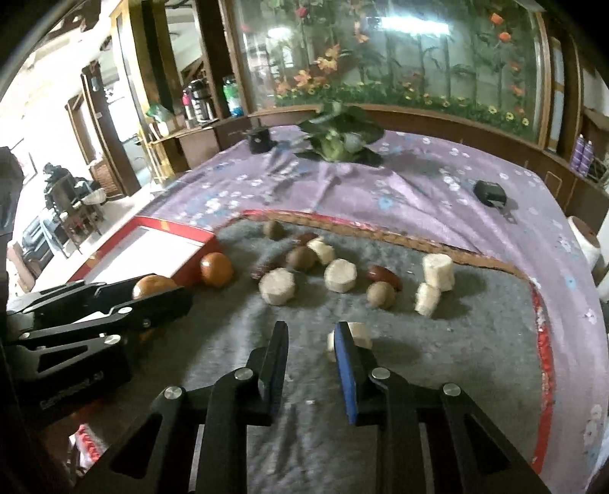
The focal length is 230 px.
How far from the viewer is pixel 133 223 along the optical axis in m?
0.35

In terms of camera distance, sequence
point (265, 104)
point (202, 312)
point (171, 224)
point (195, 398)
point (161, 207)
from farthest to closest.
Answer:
point (265, 104)
point (161, 207)
point (171, 224)
point (202, 312)
point (195, 398)

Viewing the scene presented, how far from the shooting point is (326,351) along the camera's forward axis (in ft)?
0.56

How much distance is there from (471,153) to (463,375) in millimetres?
545

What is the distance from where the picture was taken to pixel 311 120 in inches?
13.76

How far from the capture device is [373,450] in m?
0.12

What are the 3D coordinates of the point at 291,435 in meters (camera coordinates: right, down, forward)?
(-0.010, 0.110, 0.128)

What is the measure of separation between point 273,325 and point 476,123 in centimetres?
134.0

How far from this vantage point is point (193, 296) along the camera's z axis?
0.719 ft

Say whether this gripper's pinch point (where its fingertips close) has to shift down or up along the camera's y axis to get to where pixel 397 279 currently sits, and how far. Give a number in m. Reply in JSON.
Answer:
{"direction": "up", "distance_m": 0.029}

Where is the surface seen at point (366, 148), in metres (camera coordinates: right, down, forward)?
(0.117, -0.240, 0.407)

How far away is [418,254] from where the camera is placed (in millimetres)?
218

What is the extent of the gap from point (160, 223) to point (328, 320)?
29.6 cm

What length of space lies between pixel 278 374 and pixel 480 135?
137.8cm

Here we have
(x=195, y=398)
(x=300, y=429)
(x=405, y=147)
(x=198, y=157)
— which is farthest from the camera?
(x=198, y=157)

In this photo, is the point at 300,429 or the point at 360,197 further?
the point at 360,197

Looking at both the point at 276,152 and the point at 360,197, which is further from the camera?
the point at 276,152

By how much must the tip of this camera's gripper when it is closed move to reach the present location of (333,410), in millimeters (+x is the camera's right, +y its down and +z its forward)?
(17, 59, 9)

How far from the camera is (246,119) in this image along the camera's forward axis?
1276mm

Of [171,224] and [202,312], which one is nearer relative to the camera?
[202,312]

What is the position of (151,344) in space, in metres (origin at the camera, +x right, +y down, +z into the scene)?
(-0.150, 0.072, 0.183)

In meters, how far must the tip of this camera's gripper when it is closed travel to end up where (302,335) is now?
0.06

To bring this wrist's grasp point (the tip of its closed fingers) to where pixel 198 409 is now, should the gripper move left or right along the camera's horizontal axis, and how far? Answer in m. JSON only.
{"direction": "left", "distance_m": 0.037}

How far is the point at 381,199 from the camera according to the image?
0.29 metres

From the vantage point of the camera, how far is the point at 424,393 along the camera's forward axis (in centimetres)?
6.5

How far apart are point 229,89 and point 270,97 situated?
0.28 metres

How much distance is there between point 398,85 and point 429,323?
1304 millimetres
